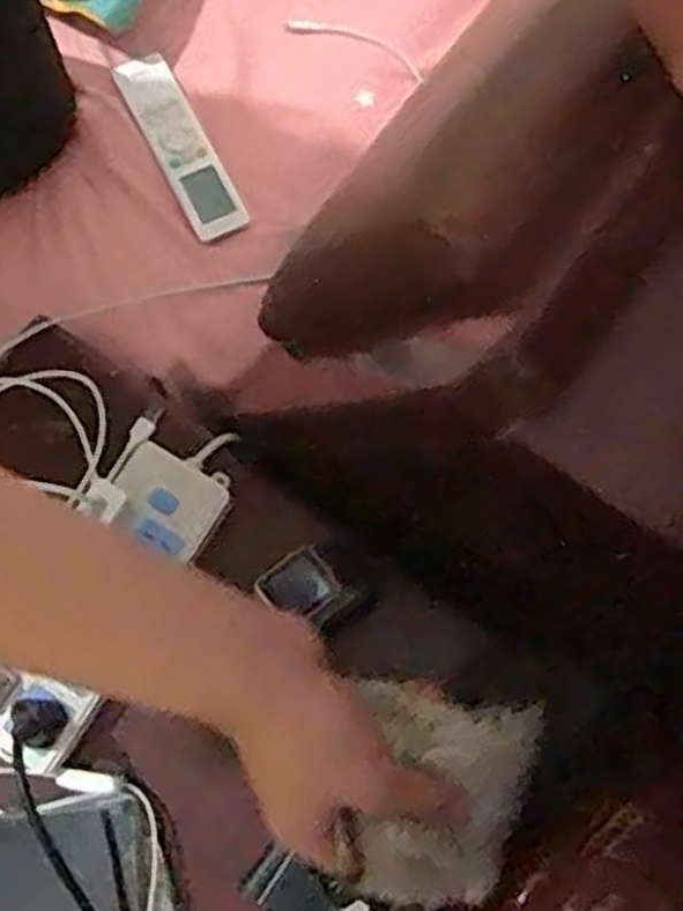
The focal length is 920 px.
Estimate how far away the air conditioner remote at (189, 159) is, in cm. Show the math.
Edges: (134, 58), (228, 235)
Physical span ~ 18.1 cm
Span in the image = sqrt((228 - 134)**2 + (235 - 58)**2) = 200 px
Depth = focal length * physical span / span in the image = 920 * 18.1 / 200 = 83.3 cm
